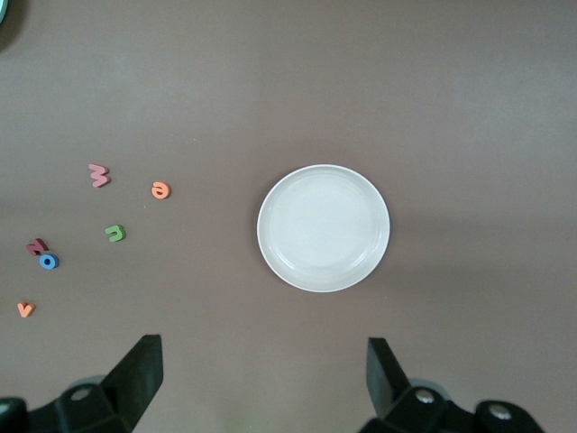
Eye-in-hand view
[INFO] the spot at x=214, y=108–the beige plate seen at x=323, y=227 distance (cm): 24.1
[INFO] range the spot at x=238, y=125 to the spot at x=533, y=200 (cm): 46.3
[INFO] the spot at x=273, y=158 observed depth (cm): 52.5
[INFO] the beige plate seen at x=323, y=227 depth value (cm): 54.3
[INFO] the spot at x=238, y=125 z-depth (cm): 51.6
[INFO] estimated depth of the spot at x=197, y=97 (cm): 50.8
